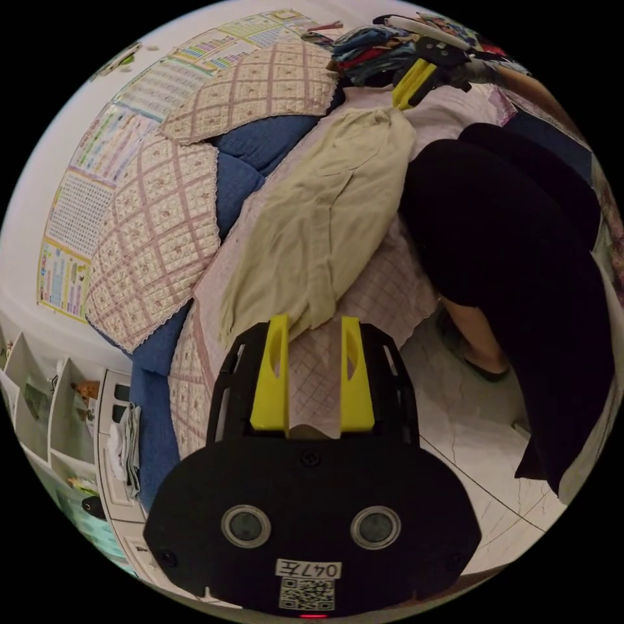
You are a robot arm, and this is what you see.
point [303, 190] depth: 16.4in.
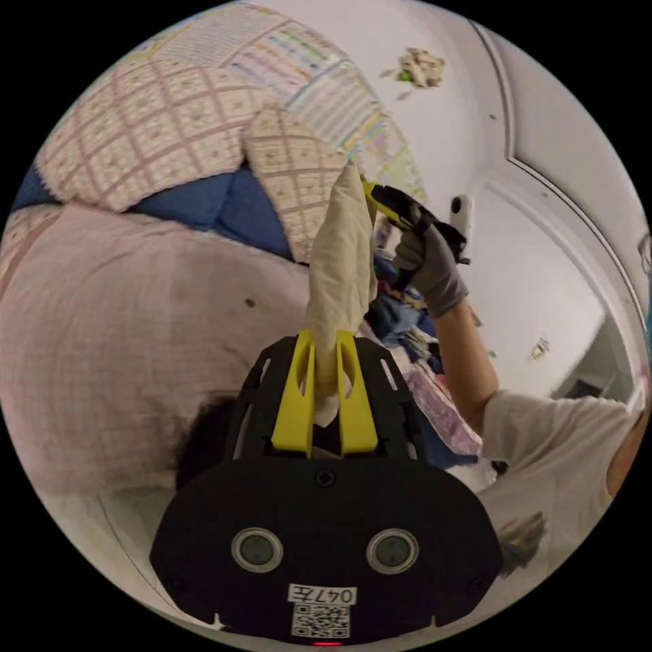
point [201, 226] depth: 28.6in.
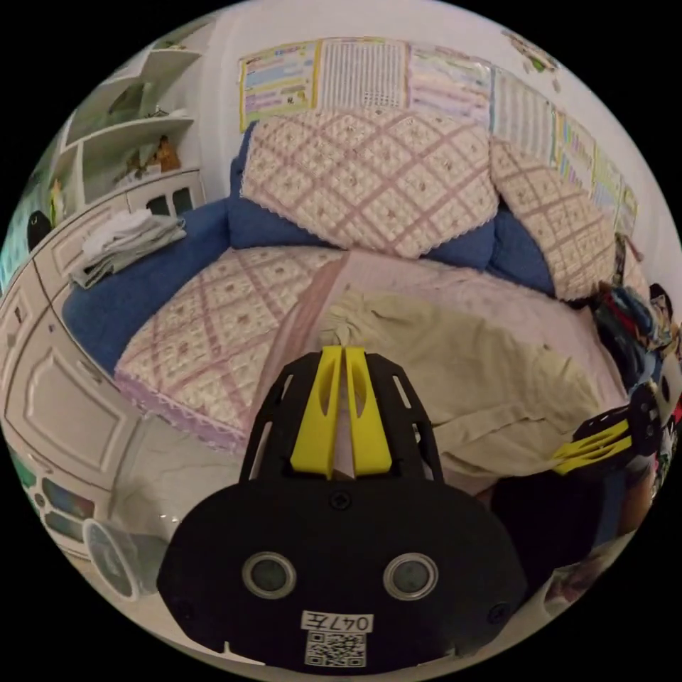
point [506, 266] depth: 32.9in.
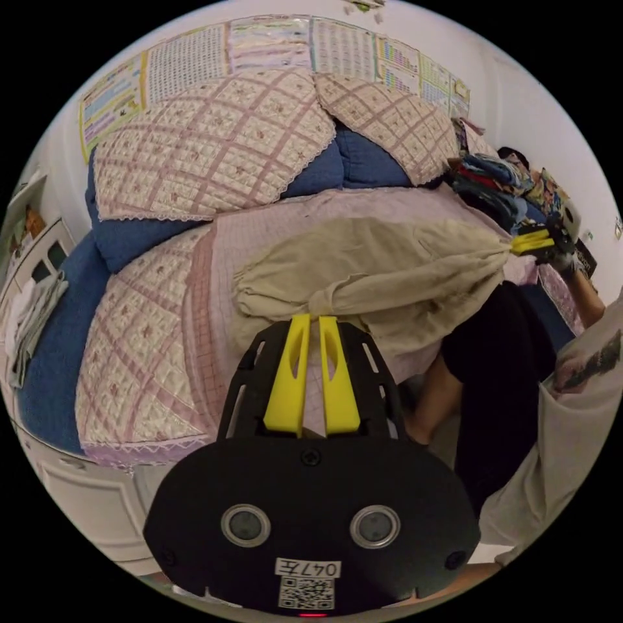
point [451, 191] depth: 36.4in.
